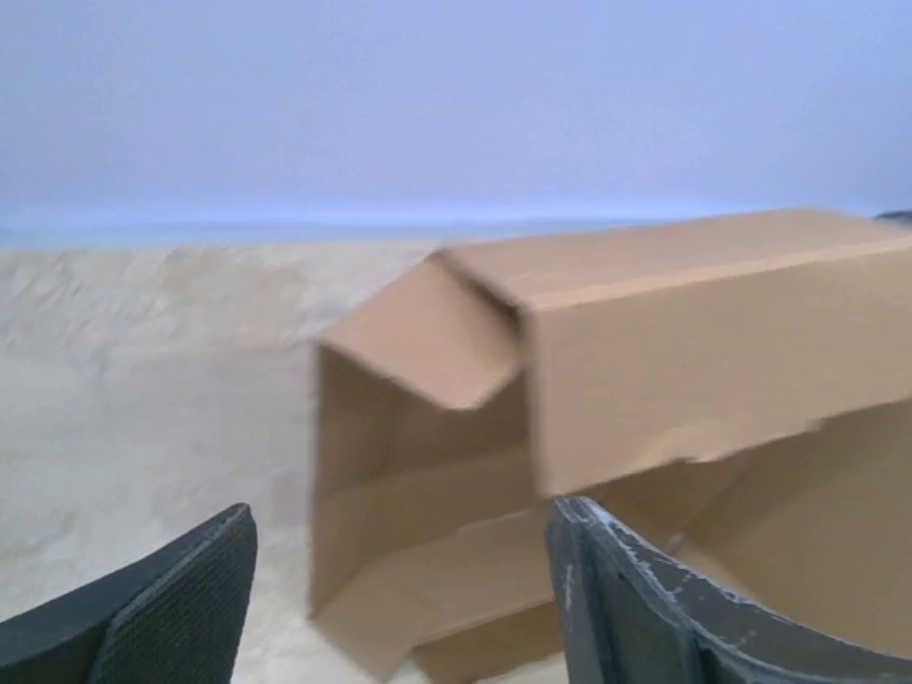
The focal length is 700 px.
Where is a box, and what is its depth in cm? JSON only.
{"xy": [561, 363], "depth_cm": 20.3}
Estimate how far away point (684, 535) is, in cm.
49.3
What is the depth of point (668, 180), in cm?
70.7
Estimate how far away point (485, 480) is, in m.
0.426
